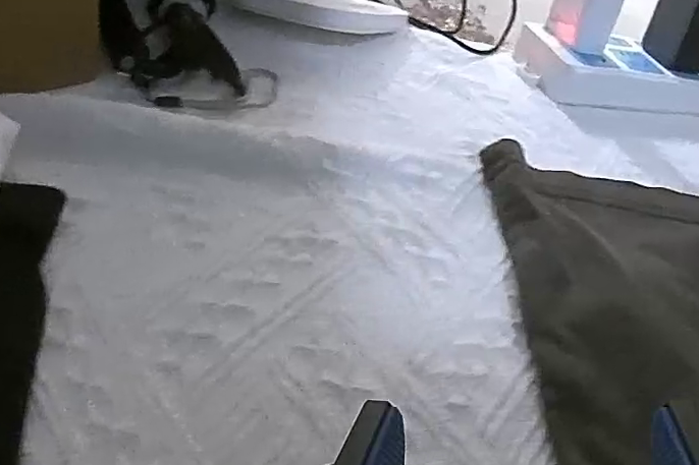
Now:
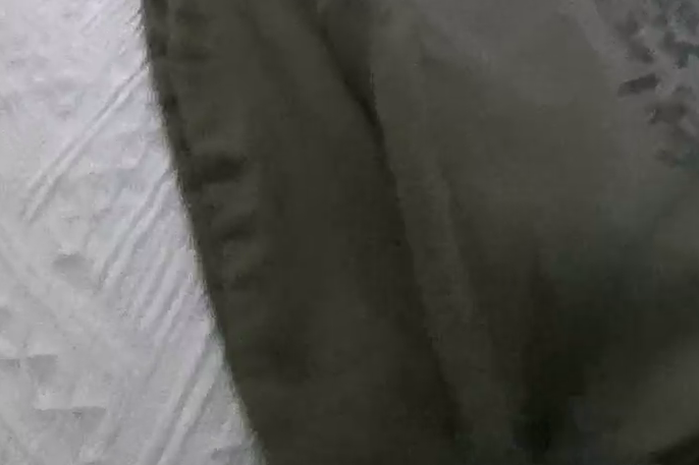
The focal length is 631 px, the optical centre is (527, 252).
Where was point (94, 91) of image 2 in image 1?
out of view
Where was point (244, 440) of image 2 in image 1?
out of view
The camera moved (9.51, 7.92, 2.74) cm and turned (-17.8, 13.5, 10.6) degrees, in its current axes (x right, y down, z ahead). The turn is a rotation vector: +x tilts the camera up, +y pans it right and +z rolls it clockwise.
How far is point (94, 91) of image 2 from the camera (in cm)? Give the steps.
In image 1: out of view, so can't triangulate
Depth by eye ≈ 15.2 cm
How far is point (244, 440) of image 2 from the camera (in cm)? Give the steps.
In image 1: out of view, so can't triangulate
Depth by eye ≈ 12.0 cm
